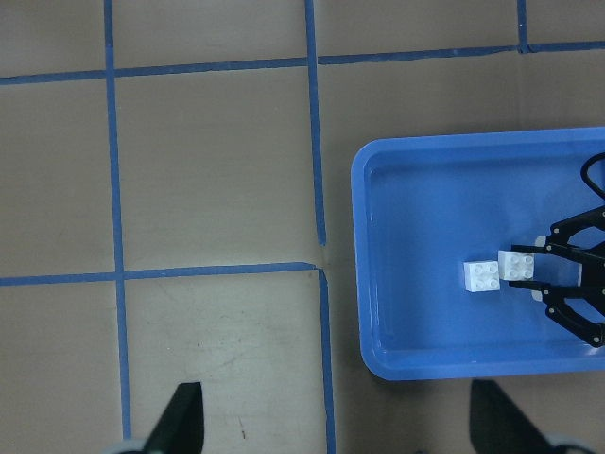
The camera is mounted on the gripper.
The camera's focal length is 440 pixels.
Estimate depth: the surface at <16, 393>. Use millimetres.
525 millimetres
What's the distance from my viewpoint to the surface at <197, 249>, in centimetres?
52.1 centimetres
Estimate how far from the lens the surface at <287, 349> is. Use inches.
20.3 inches
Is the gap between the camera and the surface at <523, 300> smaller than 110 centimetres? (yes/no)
yes
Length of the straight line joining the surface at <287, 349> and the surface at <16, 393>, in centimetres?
33.3 centimetres
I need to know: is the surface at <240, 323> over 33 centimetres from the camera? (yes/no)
yes
